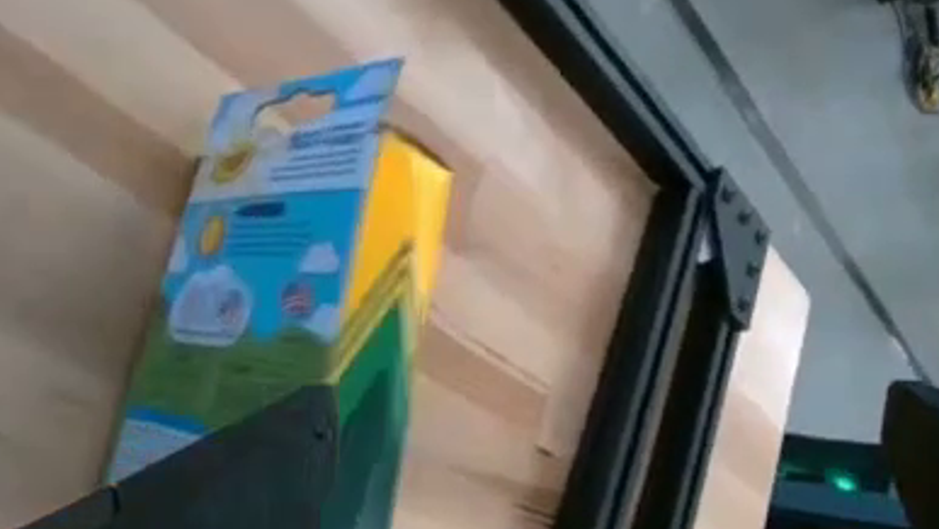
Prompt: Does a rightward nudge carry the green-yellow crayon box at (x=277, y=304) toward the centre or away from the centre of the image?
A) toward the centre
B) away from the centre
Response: A

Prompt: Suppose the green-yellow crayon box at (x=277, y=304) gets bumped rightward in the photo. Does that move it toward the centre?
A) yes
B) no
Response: A

